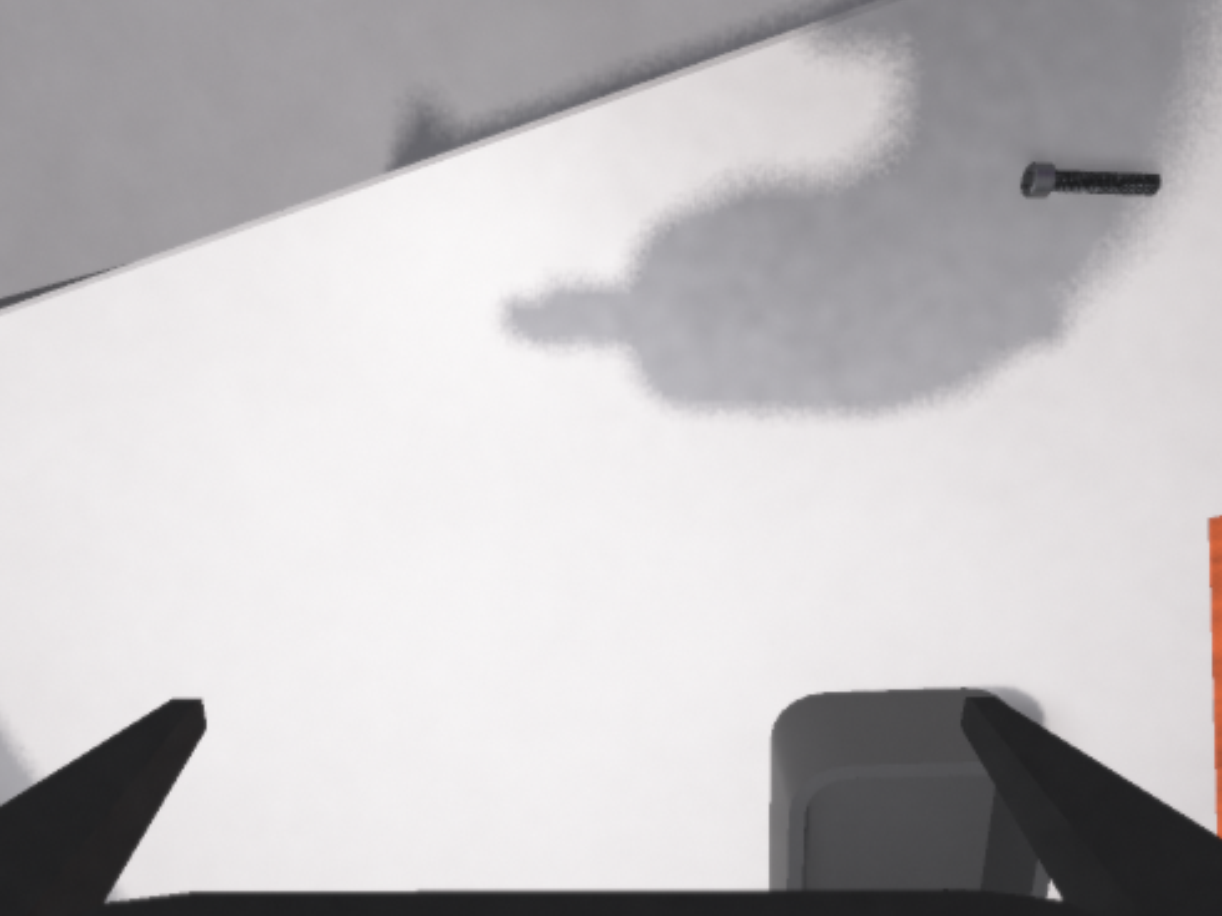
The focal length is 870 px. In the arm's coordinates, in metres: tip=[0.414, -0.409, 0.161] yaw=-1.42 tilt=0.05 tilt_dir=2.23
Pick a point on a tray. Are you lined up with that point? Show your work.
Tray: pixel (889, 812)
Spot straight below the gripper: (607, 384)
Offset right in the image: about 0.111 m
Offset up in the image: about -0.170 m
Image right, in the arm's axes = (cos(yaw), sin(yaw)) = (cos(-1.42), sin(-1.42)) = (0.150, -0.989)
Image up, in the arm's axes = (-sin(yaw), cos(yaw)) = (0.989, 0.150)
Move = offset right * image right + offset up * image up = 0.111 * (0.150, -0.989) + (-0.170) * (0.989, 0.150) = (-0.151, -0.135) m
New position = tip + move = (0.414, -0.409) + (-0.151, -0.135) = (0.263, -0.544) m
Length of the move = sqrt((-0.151)^2 + (-0.135)^2) = 0.203 m
Lined up (within 0.02 m)? 0.203 >= 0.02, so no
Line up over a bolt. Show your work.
Bolt: pixel (1083, 182)
Spot straight below the gripper: (607, 384)
Offset right in the image: about 0.133 m
Offset up in the image: about 0.061 m
Image right, in the arm's axes = (cos(yaw), sin(yaw)) = (cos(-1.42), sin(-1.42)) = (0.150, -0.989)
Image up, in the arm's axes = (-sin(yaw), cos(yaw)) = (0.989, 0.150)
Move = offset right * image right + offset up * image up = 0.133 * (0.150, -0.989) + 0.061 * (0.989, 0.150) = (0.080, -0.122) m
New position = tip + move = (0.414, -0.409) + (0.080, -0.122) = (0.494, -0.531) m
Length of the move = sqrt(0.080^2 + (-0.122)^2) = 0.146 m
Lined up to begin with (within 0.02 m)? 0.146 >= 0.02, so no
